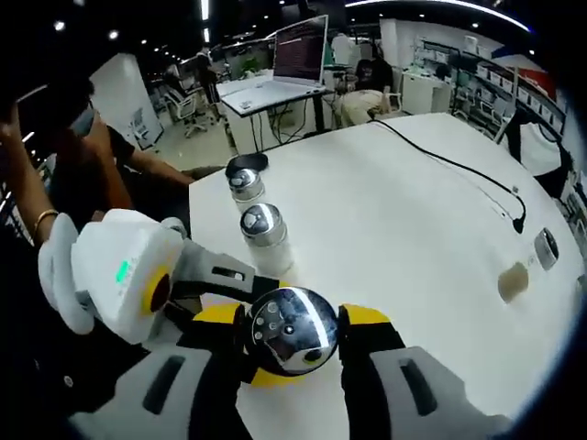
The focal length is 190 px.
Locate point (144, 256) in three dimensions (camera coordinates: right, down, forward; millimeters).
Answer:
(-61, 15, 62)

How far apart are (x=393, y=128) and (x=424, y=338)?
545 millimetres

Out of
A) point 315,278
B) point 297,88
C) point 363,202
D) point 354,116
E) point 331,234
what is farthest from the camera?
point 354,116

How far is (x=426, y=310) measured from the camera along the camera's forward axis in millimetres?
178

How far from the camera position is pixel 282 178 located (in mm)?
387

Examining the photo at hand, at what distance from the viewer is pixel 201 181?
43.1cm

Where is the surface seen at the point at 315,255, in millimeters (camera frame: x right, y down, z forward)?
(34, 49, 260)

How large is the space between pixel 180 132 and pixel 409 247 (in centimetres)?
461.0

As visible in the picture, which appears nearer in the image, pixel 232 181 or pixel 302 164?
pixel 232 181

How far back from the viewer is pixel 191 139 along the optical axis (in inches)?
114.37

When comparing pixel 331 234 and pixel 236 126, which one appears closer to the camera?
pixel 331 234

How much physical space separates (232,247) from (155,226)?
21.9cm

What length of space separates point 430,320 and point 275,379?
0.196 metres

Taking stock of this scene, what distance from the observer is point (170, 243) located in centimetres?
8.2

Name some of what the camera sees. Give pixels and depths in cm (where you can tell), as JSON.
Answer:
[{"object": "black cable", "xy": [438, 157]}, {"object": "white table", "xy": [404, 229], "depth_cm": 26.3}]

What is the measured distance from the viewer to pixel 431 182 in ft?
1.062

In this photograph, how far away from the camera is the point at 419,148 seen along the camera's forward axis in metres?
0.407

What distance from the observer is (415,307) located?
184mm
